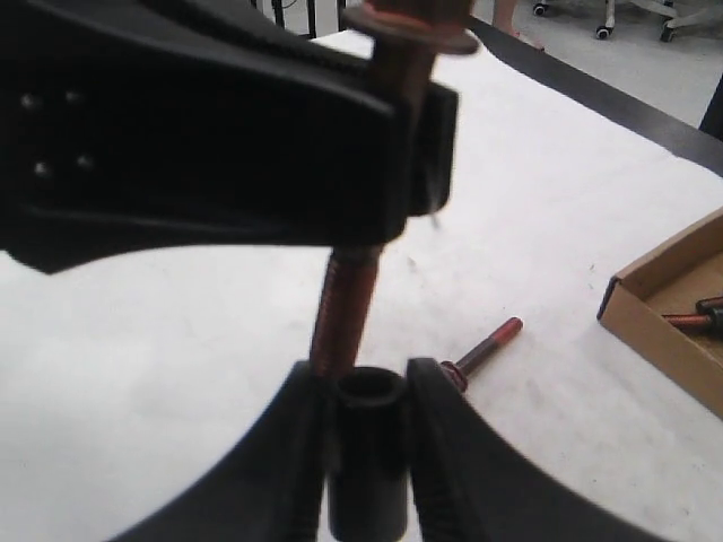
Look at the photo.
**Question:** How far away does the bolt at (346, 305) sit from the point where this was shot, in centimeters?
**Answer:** roughly 10.1 cm

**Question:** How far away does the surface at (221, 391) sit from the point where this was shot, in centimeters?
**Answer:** roughly 33.0 cm

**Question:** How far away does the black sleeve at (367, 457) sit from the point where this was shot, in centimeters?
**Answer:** roughly 10.5 cm

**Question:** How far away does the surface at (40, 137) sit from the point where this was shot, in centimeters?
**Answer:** roughly 9.1 cm

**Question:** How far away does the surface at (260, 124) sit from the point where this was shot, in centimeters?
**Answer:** roughly 8.0 cm

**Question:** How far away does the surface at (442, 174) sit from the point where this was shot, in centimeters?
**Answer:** roughly 9.6 cm

